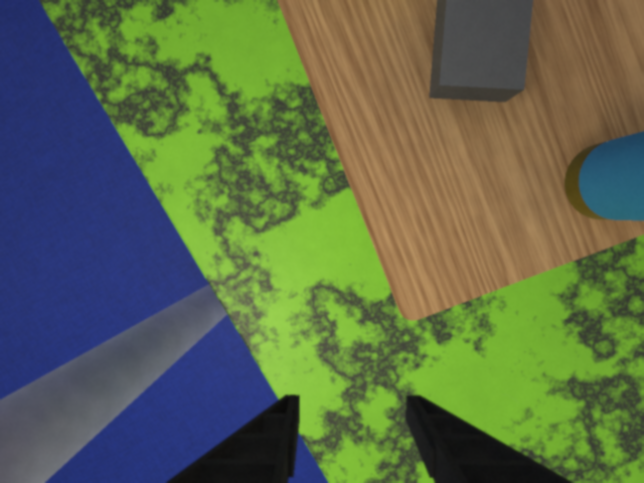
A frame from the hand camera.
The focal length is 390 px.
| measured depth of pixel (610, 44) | 24.3 cm |
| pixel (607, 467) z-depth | 26.2 cm |
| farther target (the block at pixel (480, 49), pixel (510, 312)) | pixel (510, 312) |
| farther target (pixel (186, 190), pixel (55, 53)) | pixel (55, 53) |
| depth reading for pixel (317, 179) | 25.6 cm |
